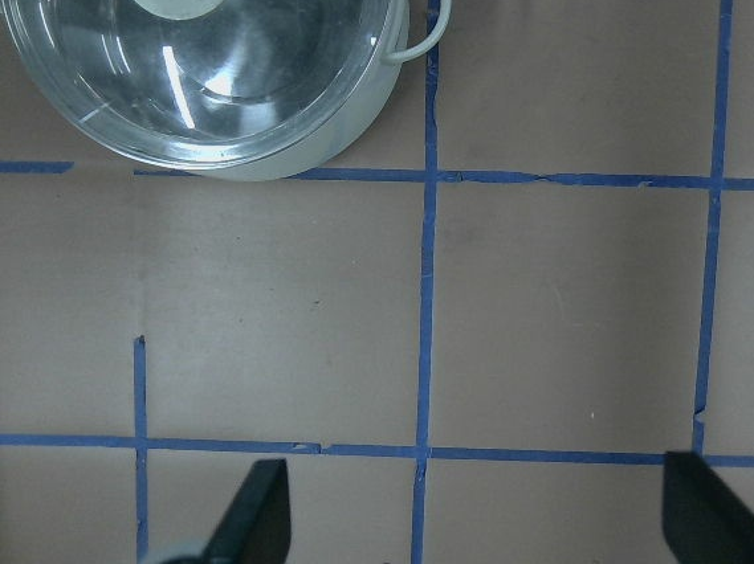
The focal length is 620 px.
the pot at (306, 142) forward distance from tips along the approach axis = 9.7 inches
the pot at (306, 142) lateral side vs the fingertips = Left
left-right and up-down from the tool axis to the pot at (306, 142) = 3.5 inches left; 3.9 inches up
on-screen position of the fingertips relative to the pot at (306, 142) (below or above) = Below
